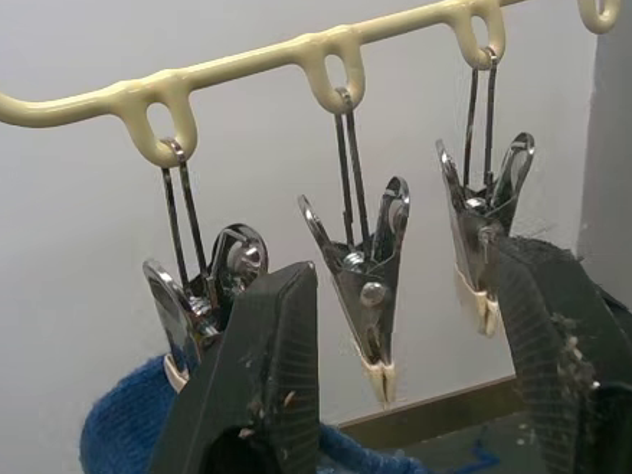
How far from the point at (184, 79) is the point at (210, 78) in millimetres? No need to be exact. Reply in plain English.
About 7 millimetres, straight-line.
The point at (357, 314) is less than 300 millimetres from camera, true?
Yep.
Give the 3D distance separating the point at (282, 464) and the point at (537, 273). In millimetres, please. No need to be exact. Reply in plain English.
Somewhere around 44 millimetres.
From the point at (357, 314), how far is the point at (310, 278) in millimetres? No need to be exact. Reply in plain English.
Estimated: 59 millimetres.
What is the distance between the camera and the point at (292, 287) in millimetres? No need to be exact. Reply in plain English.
Roughly 92 millimetres from the viewpoint.
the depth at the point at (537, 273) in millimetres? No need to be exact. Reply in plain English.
80 millimetres, roughly.
